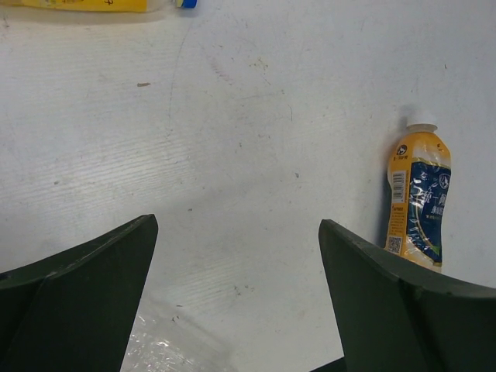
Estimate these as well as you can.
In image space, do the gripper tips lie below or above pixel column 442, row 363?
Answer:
Above.
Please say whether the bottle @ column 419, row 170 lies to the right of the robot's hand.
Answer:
yes
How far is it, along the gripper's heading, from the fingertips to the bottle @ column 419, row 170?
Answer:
About 14.1 centimetres.
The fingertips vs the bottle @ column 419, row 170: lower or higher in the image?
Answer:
Lower.
